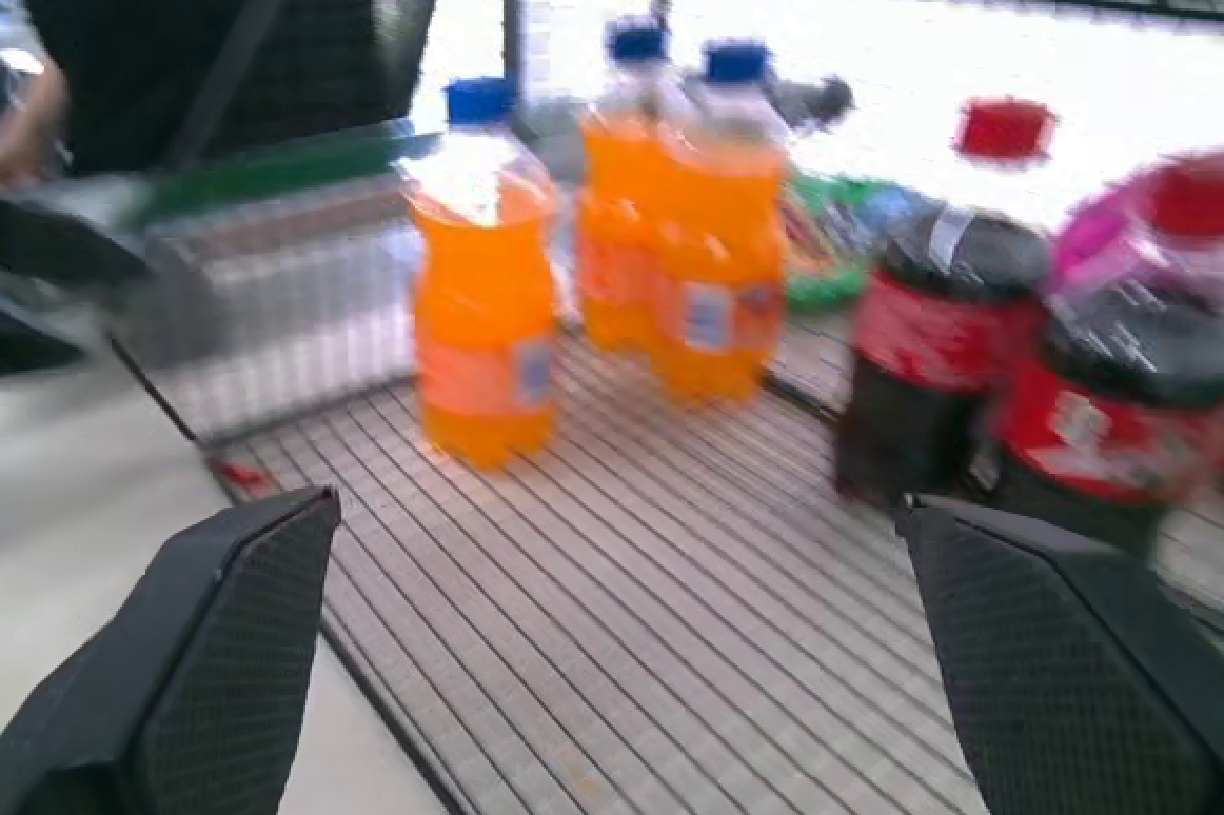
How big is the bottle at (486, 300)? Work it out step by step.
Actual span ≈ 15.5 cm
Edge pixels: (472, 81), (498, 463)
Apparent span = √((498 - 472)² + (463 - 81)²) = 383 px
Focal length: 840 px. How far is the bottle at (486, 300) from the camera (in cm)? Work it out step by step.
Depth = focal length · actual span / apparent span = 840 · 15.5 / 383 = 34.0 cm
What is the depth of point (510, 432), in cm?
36.4
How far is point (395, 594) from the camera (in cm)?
30.9
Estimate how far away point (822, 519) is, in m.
0.337
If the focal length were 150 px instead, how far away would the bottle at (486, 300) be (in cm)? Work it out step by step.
Depth = focal length · actual span / apparent span = 150 · 15.5 / 383 = 6.1 cm
